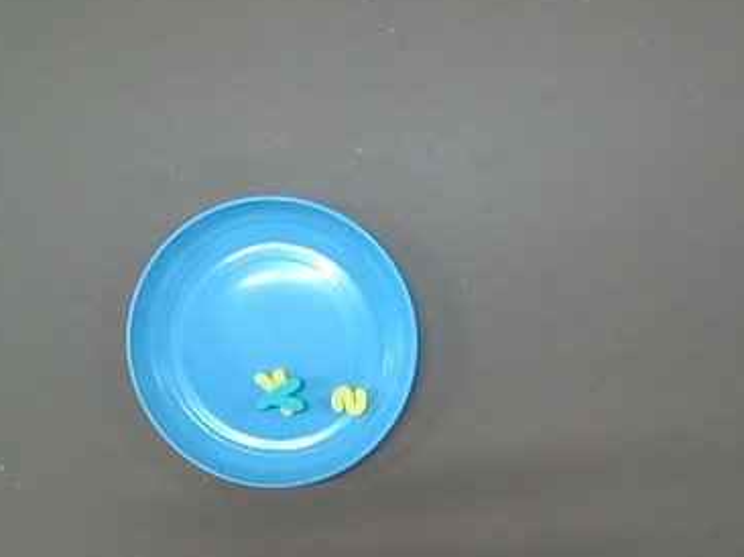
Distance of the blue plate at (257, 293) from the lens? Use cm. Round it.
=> Approx. 55 centimetres
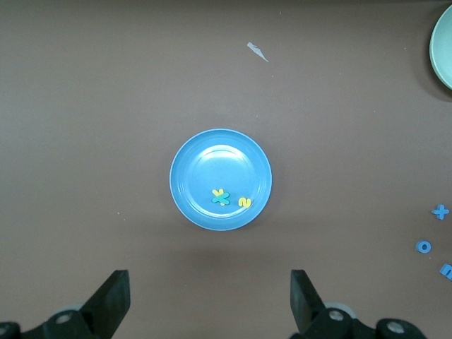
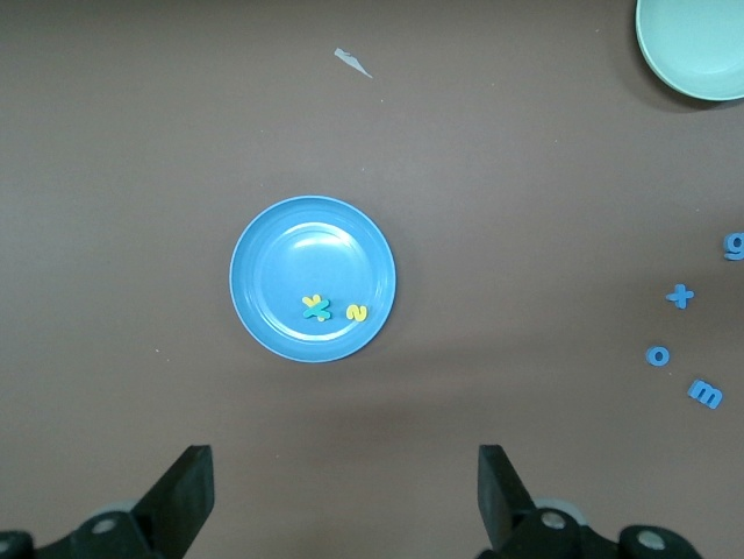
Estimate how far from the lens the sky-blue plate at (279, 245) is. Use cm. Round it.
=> Approx. 55 centimetres
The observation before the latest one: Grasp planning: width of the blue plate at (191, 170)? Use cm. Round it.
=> Approx. 20 centimetres
